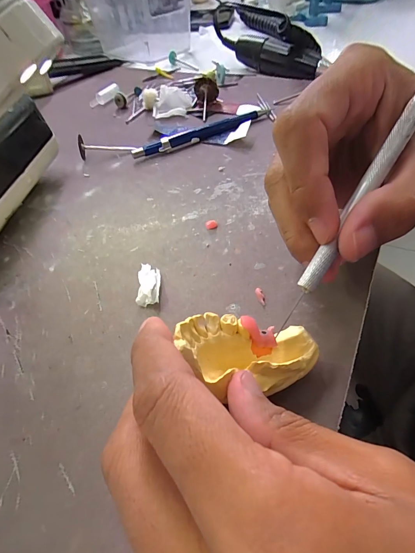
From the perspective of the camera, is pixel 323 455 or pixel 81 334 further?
pixel 81 334

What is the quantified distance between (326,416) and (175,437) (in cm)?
8.6

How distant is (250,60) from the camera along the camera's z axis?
395mm

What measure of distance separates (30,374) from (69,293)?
0.051 metres

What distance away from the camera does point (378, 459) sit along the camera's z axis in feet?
0.242

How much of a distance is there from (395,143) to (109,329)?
0.158 metres

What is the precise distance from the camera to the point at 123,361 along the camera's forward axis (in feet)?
0.503

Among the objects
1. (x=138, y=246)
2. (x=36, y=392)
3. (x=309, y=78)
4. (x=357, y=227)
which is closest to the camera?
(x=357, y=227)

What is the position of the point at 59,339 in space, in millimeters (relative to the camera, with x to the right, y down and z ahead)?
(-78, 35, 168)

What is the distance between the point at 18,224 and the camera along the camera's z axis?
0.801ft

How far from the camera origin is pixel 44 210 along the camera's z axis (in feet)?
0.826

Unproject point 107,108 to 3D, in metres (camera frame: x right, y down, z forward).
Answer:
(-0.102, -0.172, 0.371)

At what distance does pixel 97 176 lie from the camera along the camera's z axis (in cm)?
27.8

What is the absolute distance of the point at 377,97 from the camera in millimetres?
130

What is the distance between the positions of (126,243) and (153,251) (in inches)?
0.85

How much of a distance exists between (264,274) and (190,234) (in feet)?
0.200

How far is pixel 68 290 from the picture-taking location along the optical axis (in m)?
0.192

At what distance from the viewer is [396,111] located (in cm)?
13.3

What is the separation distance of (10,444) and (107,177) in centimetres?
20.6

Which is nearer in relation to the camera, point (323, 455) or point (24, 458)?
point (323, 455)

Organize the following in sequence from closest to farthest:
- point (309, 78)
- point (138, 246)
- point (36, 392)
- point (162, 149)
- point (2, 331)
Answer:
point (36, 392) → point (2, 331) → point (138, 246) → point (162, 149) → point (309, 78)

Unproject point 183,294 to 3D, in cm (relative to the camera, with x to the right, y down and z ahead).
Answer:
(-1.3, 1.2, 17.9)

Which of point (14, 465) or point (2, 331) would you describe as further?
point (2, 331)
